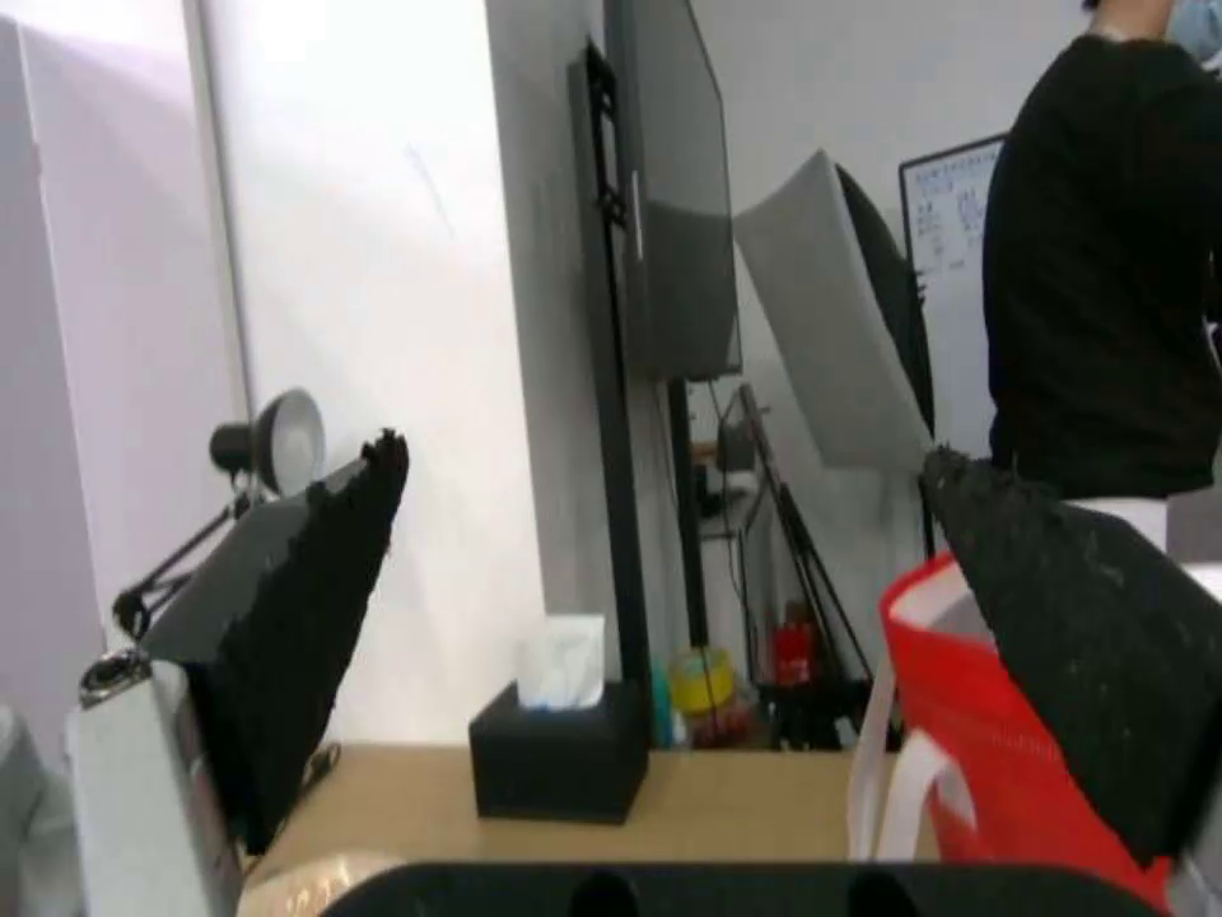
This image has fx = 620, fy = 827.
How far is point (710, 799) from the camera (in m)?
0.76
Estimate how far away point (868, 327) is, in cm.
157.8
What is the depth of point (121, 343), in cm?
107.5
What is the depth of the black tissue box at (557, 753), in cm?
78.9
